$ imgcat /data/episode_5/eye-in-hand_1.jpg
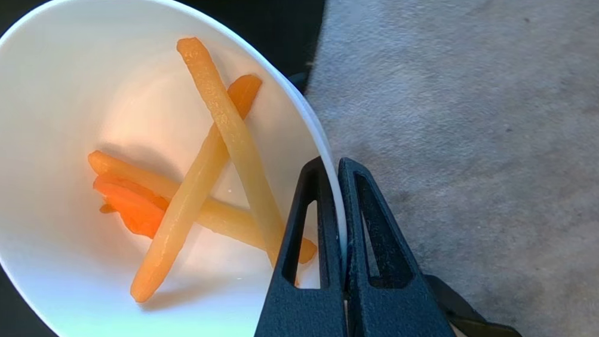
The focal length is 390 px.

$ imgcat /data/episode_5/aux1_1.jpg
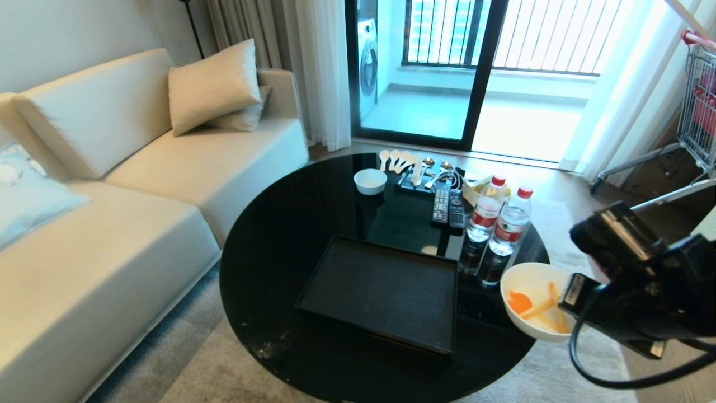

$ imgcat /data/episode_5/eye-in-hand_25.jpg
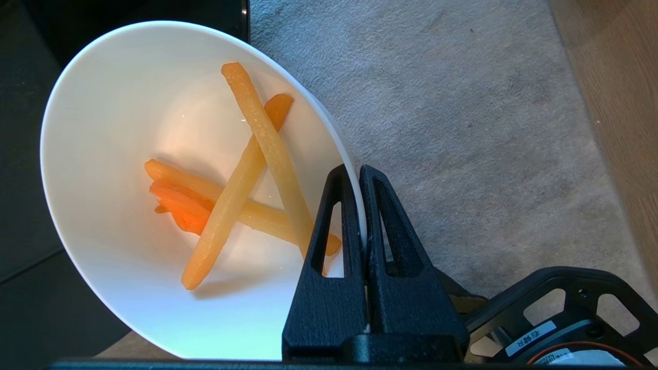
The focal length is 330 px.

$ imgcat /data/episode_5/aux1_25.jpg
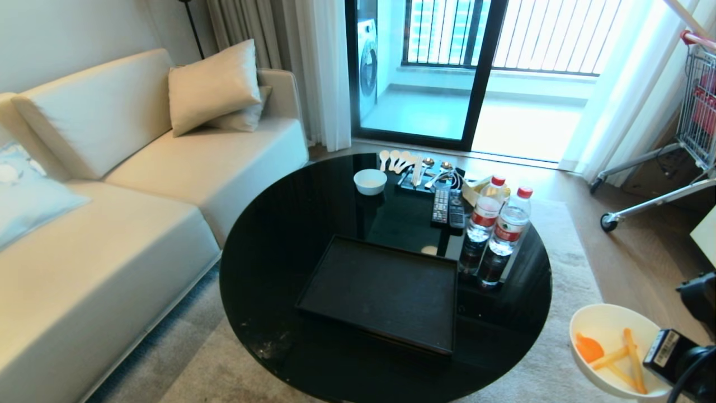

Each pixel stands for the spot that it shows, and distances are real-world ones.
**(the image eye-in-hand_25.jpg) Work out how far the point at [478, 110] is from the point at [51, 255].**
About 30.4 inches.

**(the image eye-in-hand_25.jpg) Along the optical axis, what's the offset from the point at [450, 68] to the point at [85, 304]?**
About -12.2 inches.

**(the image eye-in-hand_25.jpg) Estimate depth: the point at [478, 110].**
About 28.3 inches.

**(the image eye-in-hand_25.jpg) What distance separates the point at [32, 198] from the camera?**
About 14.5 inches.

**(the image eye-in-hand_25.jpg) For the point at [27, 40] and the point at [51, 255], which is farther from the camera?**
The point at [51, 255].

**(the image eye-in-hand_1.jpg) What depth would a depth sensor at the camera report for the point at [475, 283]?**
About 31.7 inches.

